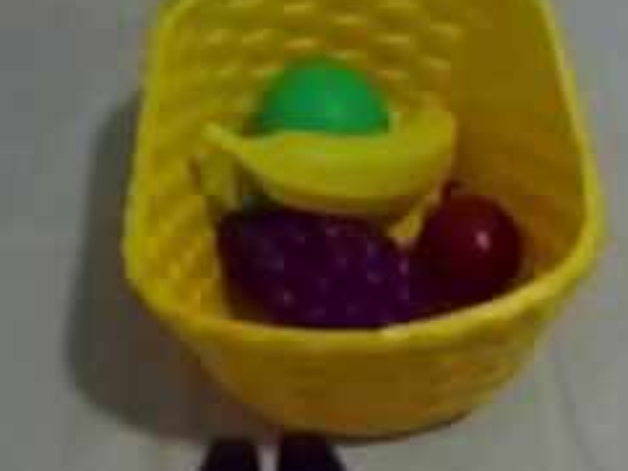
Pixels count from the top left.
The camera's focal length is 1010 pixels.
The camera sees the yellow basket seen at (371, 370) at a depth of 0.37 m.
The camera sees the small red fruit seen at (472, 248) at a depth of 0.46 m.
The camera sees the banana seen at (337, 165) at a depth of 0.45 m.
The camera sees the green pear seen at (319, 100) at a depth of 0.49 m.
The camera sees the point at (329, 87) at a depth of 0.49 m.
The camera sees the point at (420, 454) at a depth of 0.44 m.
